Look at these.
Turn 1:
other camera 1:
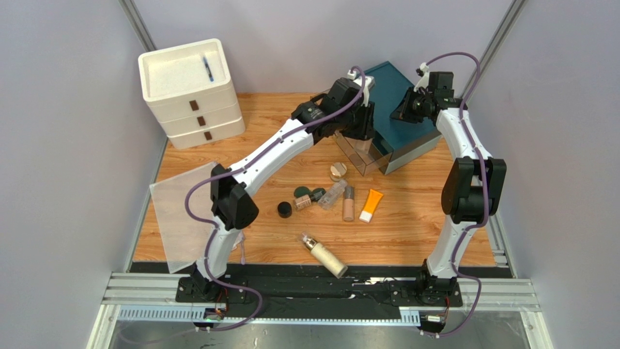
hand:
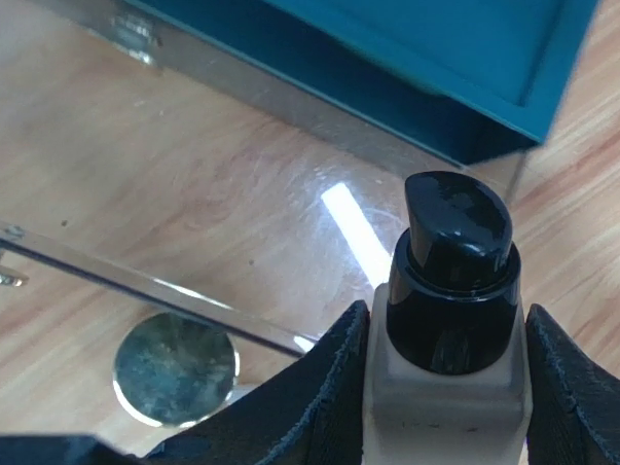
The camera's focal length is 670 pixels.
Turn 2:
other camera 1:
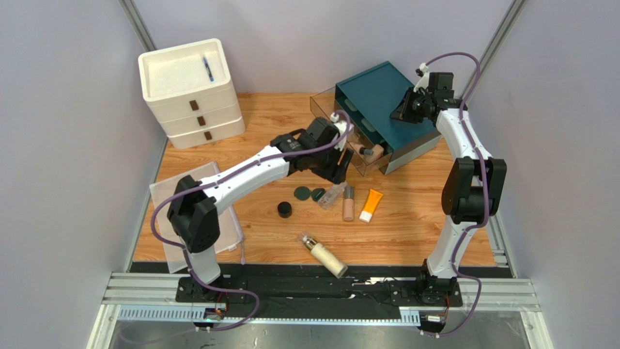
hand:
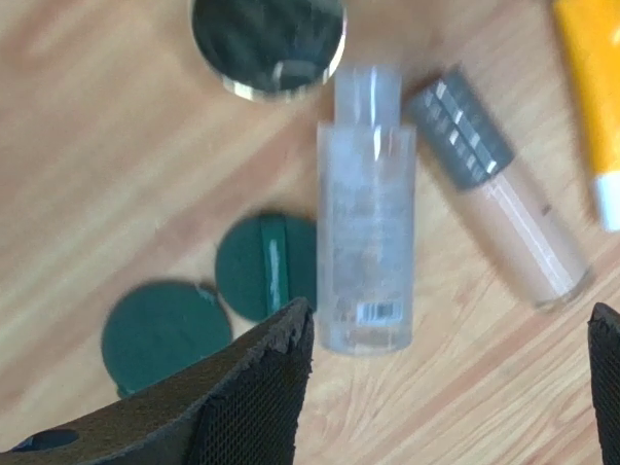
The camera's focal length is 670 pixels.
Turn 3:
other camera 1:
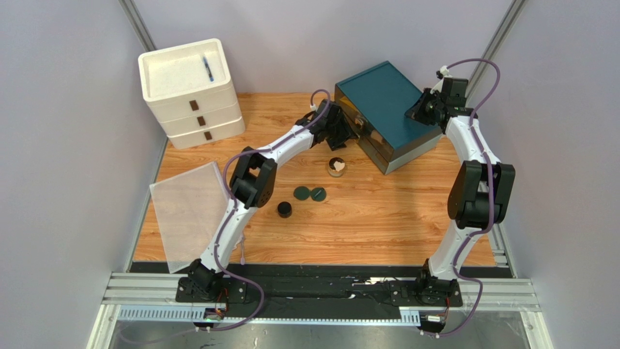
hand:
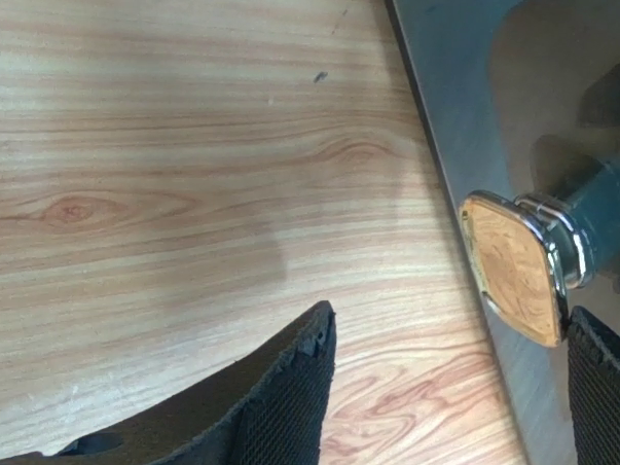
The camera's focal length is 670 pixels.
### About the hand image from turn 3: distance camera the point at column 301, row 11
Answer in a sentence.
The distance between the lens and the point at column 301, row 11 is 142mm.

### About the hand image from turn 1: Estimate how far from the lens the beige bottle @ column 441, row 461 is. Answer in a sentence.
The picture puts the beige bottle @ column 441, row 461 at a depth of 130mm.

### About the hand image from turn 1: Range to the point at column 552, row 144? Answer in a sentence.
Relative to the camera, the point at column 552, row 144 sits at a depth of 411mm.

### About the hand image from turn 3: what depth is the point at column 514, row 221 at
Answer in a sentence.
From the lens, the point at column 514, row 221 is about 134mm away.

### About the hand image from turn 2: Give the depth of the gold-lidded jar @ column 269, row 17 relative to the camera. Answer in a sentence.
The gold-lidded jar @ column 269, row 17 lies at roughly 247mm from the camera.

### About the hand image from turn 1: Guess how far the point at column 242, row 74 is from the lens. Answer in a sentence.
Measured from the camera, the point at column 242, row 74 is 376mm away.

